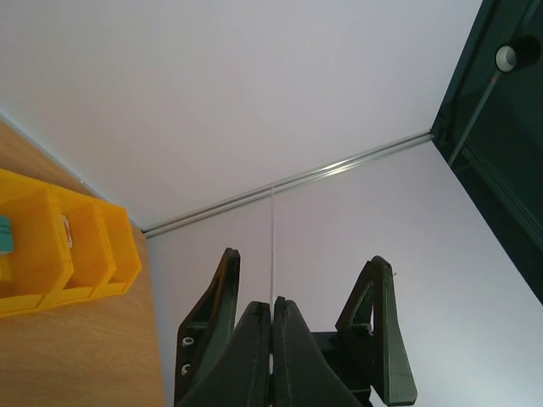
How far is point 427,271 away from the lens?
0.855 m

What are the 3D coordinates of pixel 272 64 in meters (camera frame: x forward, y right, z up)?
(0.669, 0.008, 0.275)

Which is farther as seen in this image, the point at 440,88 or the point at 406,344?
the point at 440,88

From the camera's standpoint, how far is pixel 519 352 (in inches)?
29.30

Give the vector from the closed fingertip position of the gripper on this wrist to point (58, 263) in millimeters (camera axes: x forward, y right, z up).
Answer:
(369, -298, -54)

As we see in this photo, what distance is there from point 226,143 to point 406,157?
1.863 ft

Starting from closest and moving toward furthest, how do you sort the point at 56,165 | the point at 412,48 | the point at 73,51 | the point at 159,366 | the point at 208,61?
the point at 73,51 < the point at 208,61 < the point at 56,165 < the point at 412,48 < the point at 159,366

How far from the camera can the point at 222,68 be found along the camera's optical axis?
64.0 cm

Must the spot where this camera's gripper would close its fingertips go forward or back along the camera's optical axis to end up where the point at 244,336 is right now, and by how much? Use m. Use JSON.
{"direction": "back", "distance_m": 0.025}

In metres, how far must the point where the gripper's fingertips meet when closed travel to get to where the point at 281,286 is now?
0.819

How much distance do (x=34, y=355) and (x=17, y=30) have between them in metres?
0.469

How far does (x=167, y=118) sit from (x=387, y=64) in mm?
510

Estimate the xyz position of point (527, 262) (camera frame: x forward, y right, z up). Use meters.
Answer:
(2.751, 2.163, -0.514)

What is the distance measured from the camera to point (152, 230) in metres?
1.016

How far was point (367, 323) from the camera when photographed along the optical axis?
0.217 metres

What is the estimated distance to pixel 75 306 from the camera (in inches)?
22.80

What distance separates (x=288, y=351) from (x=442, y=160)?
1083mm

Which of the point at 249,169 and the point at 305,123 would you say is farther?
the point at 249,169

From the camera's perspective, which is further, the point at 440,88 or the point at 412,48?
the point at 440,88

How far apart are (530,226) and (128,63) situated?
339.2 centimetres

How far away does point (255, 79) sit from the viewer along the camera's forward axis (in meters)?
0.686

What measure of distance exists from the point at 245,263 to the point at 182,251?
0.645 feet

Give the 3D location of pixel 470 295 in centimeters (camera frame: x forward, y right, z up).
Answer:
(81.4, 49.9, -23.4)

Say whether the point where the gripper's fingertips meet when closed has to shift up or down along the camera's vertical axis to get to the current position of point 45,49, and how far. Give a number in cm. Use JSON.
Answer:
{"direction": "up", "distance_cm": 27.1}

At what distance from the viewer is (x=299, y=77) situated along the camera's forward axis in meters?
0.715

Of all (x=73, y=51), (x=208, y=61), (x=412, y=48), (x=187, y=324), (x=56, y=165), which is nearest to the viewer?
(x=187, y=324)

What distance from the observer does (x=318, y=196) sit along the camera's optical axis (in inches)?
39.64
